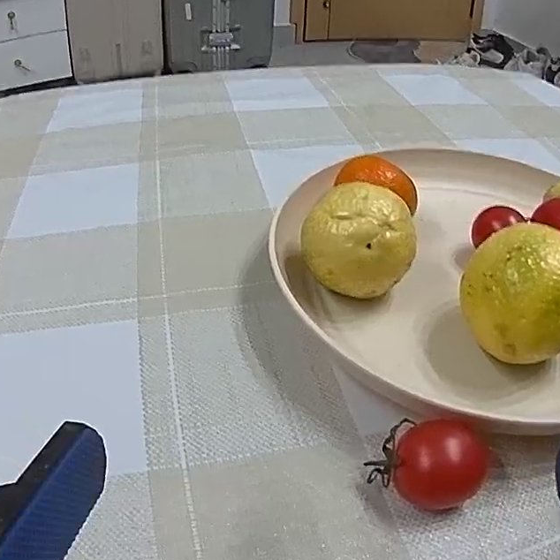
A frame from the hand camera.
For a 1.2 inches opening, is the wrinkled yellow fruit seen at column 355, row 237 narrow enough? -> no
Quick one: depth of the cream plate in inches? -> 8 inches
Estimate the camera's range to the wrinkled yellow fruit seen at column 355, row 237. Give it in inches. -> 8 inches
